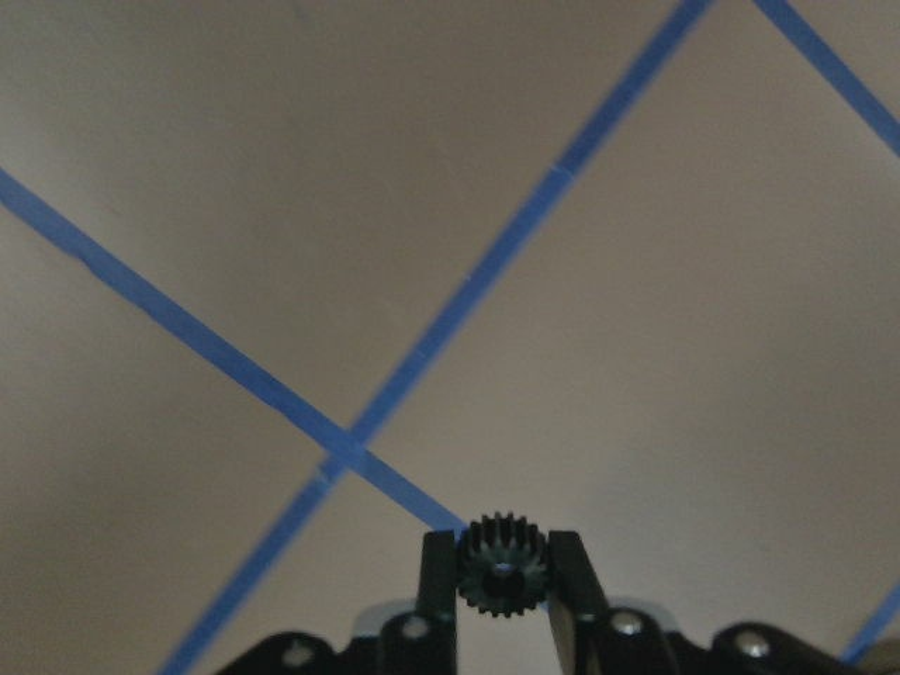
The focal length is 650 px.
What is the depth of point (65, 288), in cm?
23.5
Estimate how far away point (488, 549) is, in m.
0.142
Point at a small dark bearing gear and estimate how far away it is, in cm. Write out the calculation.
Pixel: (504, 577)
Opposite edges: (501, 516), (505, 615)
Size in pixels = sqrt((505 - 501)^2 + (615 - 516)^2) = 99 px
Real size: about 2.1 cm
Distance from the camera = focal length * real size / size in pixels = 650 * 2.1 / 99 = 13.8 cm
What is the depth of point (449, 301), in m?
0.252
